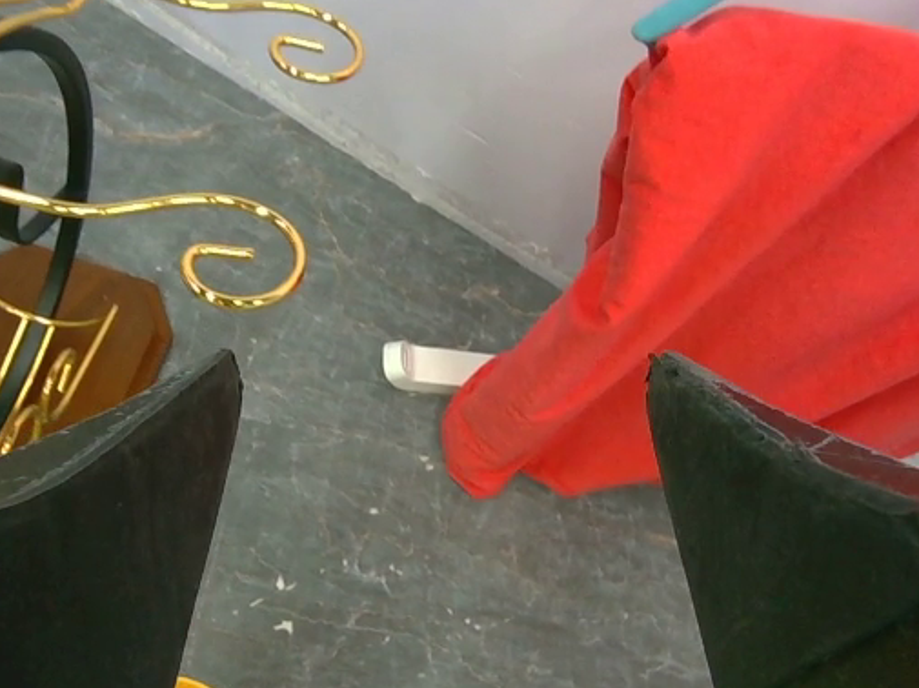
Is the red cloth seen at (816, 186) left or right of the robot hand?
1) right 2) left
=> 1
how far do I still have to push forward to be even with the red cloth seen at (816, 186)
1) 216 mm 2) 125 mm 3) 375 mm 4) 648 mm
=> 2
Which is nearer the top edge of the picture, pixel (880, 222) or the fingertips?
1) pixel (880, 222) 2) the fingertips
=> 1
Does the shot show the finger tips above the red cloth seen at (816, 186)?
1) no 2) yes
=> 1
